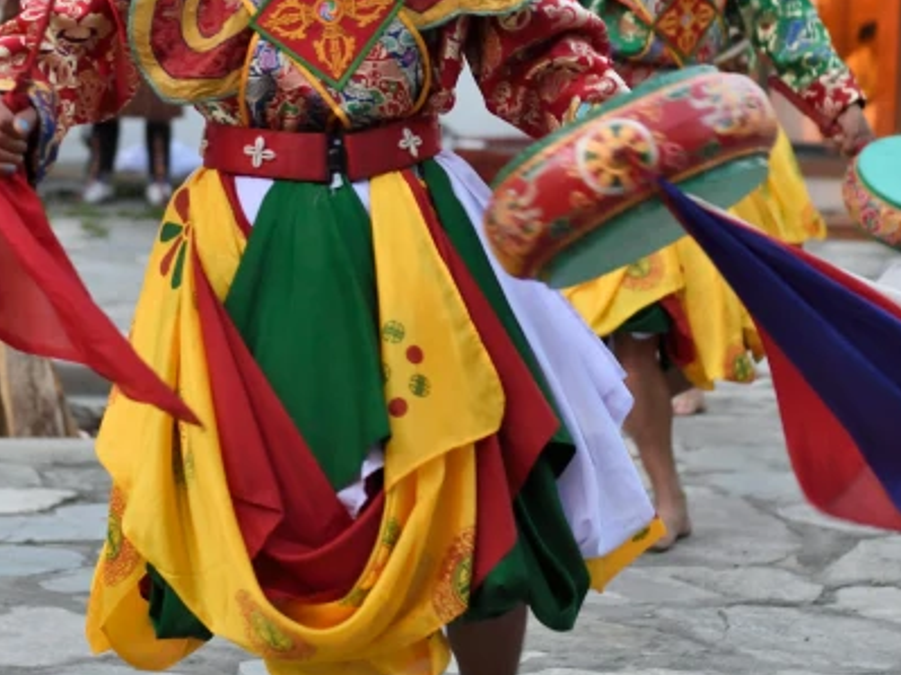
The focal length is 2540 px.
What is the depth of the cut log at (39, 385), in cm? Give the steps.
Endpoints: (32, 356), (32, 437)
True size ~ 22.3 cm
Size in the image = 437 - 356 = 81 px
Distance from the camera = focal length * true size / size in the image = 2540 * 22.3 / 81 = 699.3 cm
